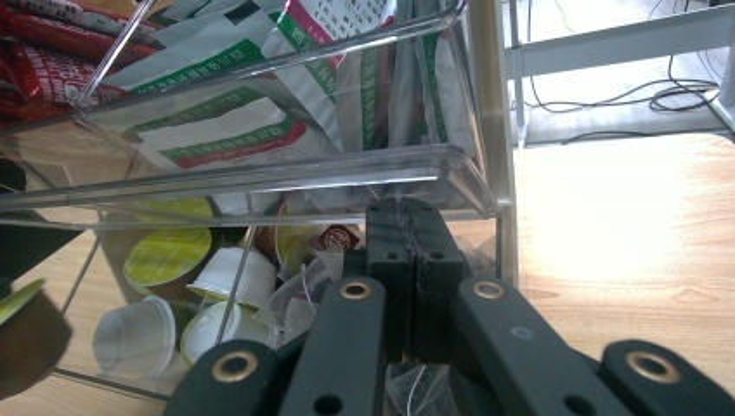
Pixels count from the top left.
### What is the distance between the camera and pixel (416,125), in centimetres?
14.8 centimetres

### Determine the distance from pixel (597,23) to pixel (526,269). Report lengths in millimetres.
2392 millimetres

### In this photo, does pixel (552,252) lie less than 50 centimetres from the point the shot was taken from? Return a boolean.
true

